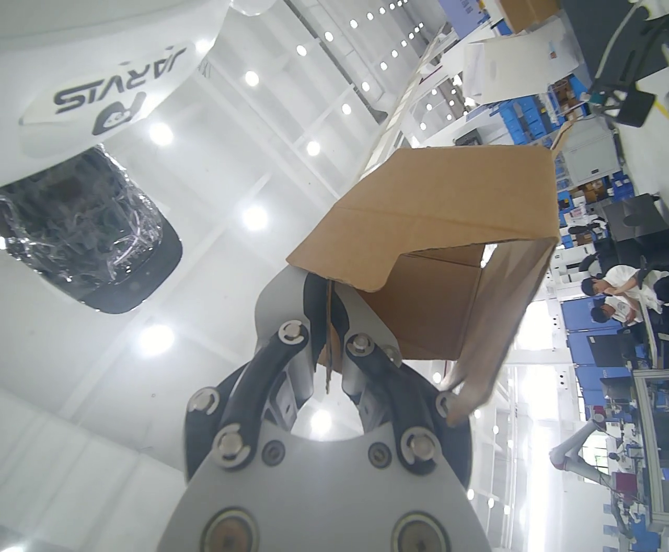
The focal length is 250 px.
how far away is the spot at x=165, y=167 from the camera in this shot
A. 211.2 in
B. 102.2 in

A

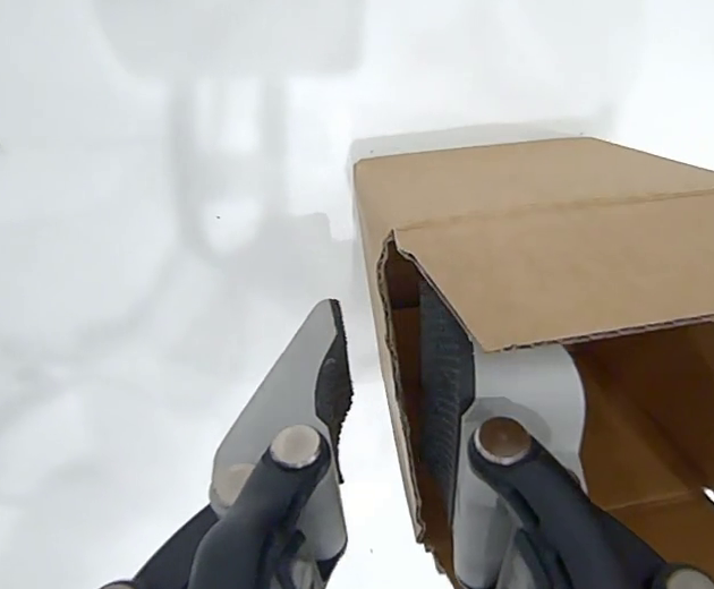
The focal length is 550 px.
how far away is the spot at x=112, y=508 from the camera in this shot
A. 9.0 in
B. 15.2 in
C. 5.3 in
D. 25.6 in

A

